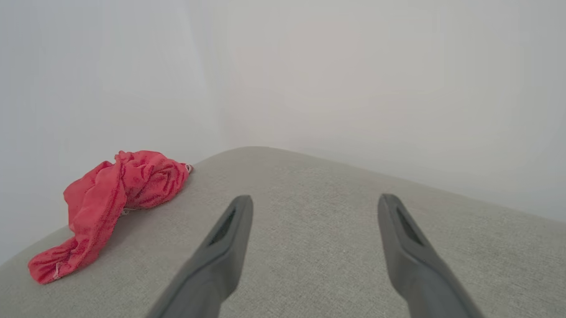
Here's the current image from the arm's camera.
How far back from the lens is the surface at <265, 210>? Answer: 40.7cm or so.
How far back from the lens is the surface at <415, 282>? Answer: 7.5cm or so.
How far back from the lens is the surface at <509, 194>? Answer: 47.7cm or so.
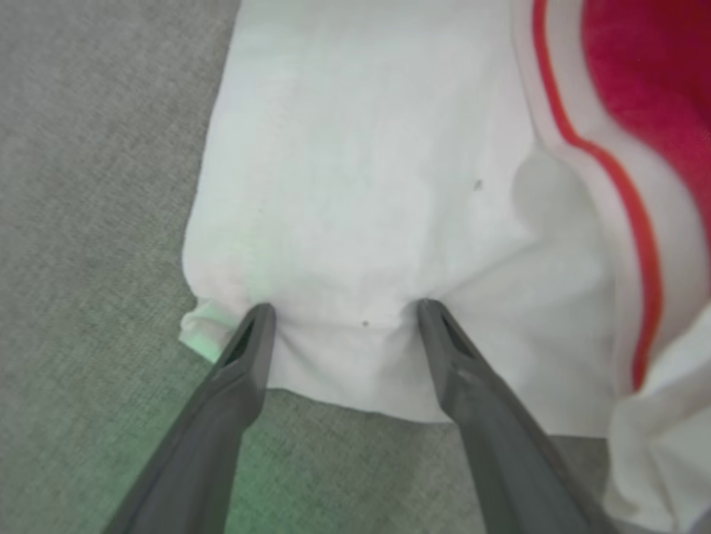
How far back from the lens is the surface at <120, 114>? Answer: 10.4cm or so.
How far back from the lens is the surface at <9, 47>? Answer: 11.1cm or so.
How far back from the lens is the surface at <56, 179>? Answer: 10.4cm or so.
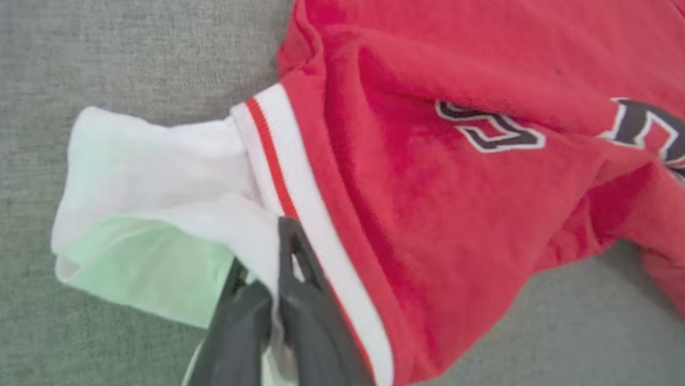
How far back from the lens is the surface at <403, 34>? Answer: 15.2cm or so.
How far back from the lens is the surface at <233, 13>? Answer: 13.0cm or so.
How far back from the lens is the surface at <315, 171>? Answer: 12.0cm or so.
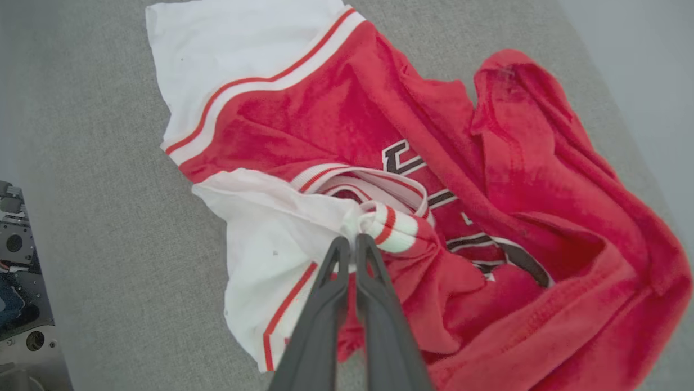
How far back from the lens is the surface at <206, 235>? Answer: 18.0cm or so.
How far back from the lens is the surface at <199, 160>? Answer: 17.4cm or so.
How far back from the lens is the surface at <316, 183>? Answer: 14.7cm or so.
